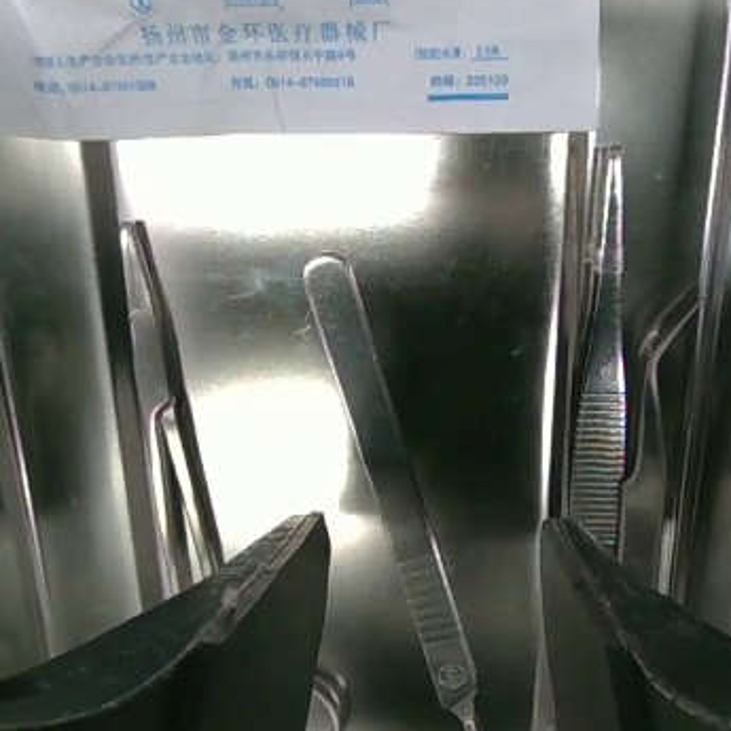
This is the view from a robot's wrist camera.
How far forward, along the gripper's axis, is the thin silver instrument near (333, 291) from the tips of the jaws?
Roughly 4.5 centimeters ahead of the tips.
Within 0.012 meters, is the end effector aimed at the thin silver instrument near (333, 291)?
no
